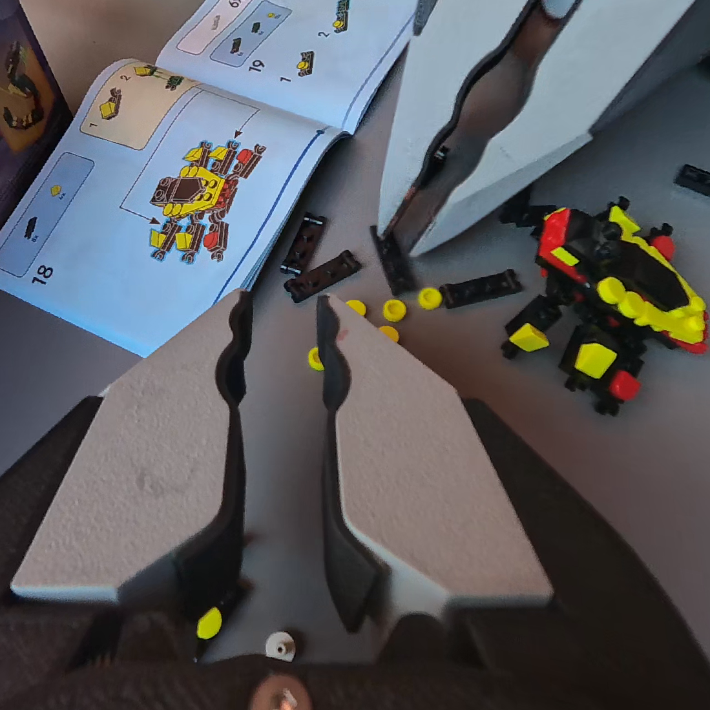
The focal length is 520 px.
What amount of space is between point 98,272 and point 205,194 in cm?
4.9

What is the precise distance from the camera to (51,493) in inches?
2.81

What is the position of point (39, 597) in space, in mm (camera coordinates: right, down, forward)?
(-39, 30, 59)

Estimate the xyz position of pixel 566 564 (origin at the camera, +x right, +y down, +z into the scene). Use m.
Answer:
(0.026, 0.027, 0.071)

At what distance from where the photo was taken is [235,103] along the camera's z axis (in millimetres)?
206

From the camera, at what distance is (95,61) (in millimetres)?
235

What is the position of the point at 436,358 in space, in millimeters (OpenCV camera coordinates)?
(27, 1, 187)

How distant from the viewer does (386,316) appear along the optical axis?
0.622 feet

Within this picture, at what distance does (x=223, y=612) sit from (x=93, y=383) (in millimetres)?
86

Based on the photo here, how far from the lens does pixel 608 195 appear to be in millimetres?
224

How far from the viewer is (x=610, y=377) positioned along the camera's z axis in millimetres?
179

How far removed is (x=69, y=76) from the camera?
0.753ft

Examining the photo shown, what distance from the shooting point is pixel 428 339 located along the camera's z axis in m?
0.189

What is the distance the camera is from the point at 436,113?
6.73 inches
